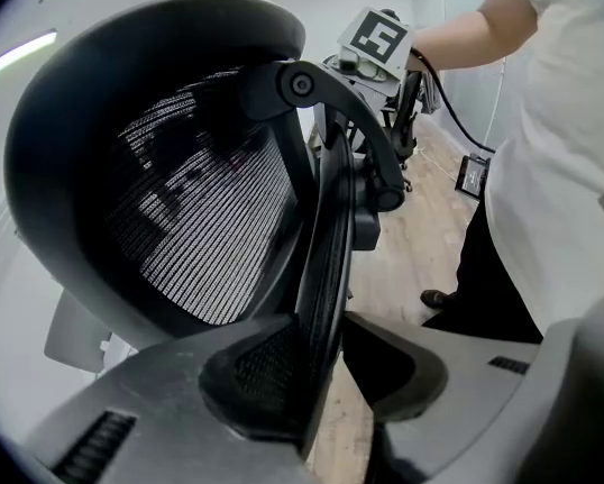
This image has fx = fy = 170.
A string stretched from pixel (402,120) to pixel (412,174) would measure 0.77m.
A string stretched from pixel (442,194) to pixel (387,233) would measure 0.74m.
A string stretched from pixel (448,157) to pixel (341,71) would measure 2.29m.
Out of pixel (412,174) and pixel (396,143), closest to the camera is pixel (396,143).
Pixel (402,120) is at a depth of 0.93m.
